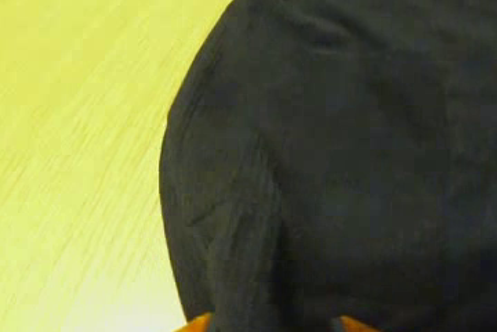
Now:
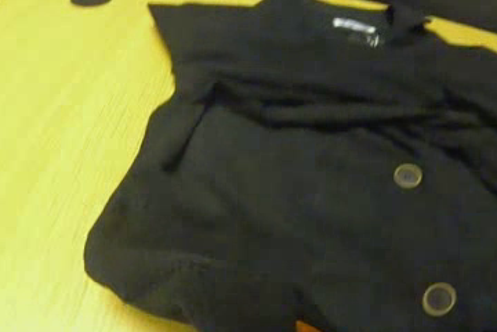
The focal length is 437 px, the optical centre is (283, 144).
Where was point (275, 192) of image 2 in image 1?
[391, 19]
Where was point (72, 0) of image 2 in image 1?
out of view
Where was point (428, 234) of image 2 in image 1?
out of view
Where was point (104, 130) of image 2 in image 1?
out of view
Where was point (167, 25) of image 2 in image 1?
out of view
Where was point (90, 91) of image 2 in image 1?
out of view
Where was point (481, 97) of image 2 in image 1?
out of view
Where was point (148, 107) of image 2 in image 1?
out of view
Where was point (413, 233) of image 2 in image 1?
out of view
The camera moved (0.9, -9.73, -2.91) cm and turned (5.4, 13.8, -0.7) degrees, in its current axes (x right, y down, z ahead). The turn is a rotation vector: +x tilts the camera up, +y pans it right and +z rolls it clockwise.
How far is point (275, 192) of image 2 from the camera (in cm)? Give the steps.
Same point in image 1: (391, 19)
Lens distortion: too large to triangulate
Depth by eye ≈ 29.1 cm
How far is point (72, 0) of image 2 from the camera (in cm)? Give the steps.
Same point in image 1: out of view, so can't triangulate
Depth by eye ≈ 47.3 cm
